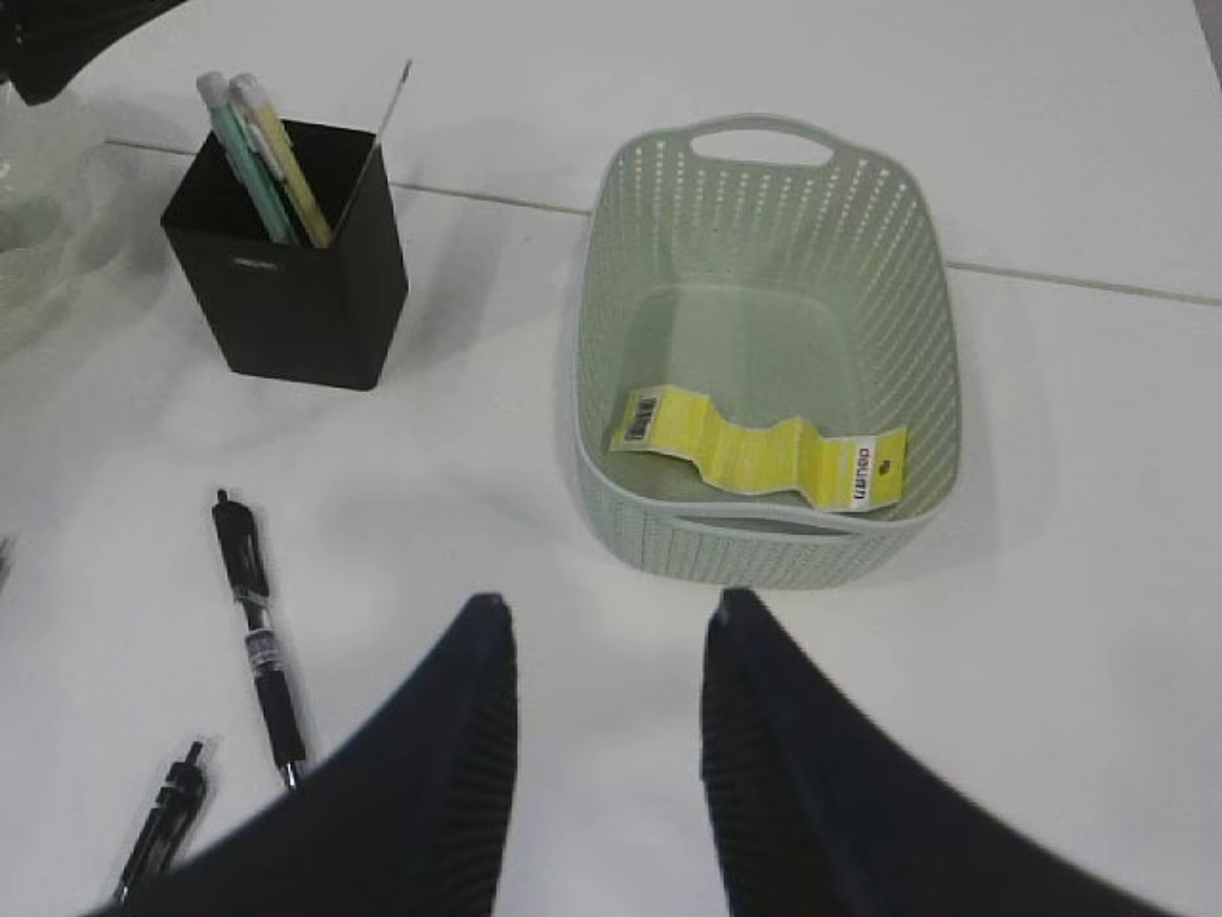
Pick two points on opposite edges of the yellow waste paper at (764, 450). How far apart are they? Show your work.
True size ≈ 12.9 cm
Opposite edges: (622, 425), (902, 476)
Apparent size = √((902 − 622)² + (476 − 425)²) = 285 px
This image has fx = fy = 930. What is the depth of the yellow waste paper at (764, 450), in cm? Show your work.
Depth = focal length × true size / apparent size = 930 × 12.9 / 285 = 42.1 cm
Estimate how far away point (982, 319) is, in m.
0.507
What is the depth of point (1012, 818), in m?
0.365
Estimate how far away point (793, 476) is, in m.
0.430
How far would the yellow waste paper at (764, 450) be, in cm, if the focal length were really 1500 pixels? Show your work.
Depth = focal length × true size / apparent size = 1500 × 12.9 / 285 = 67.9 cm
